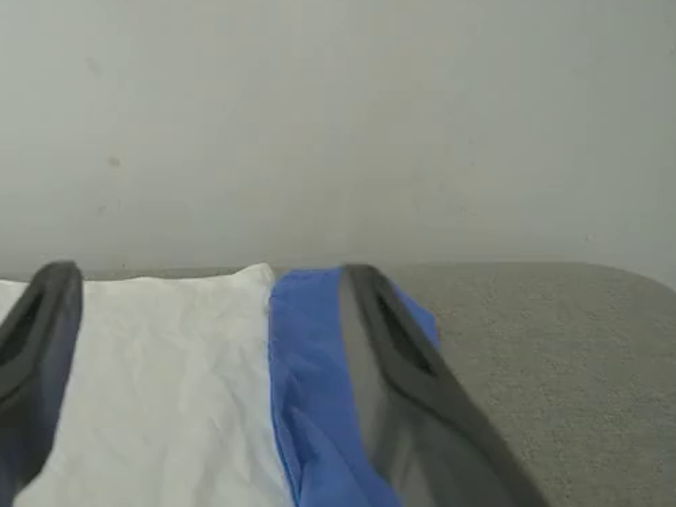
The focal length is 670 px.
Query: When you look at this photo, can you tell me which of the two, the surface at 171,379 or the surface at 492,4, is positioned farther away from the camera that took it? Tell me briefly.
Result: Looks like the surface at 492,4.
Query: Report the depth value at the surface at 628,376. Report lengths in mm. Tell me briefly.
Result: 432 millimeters or so.
Query: What distance is the surface at 123,453 from the camera at (mm)? Tell me briefly.
Result: I'd estimate 320 millimeters.
Query: am i right that the surface at 638,169 is further from camera than the surface at 372,7
(Y/N)
Result: Y
Query: What depth does the camera see the surface at 363,237 at (mm)? Tell me briefly.
Result: Roughly 636 millimeters.
Query: Not the pixel distance, the real one: how far is the surface at 372,7 from the surface at 638,169 (mm)? Tell me briefly.
Result: Looks like 283 millimeters.
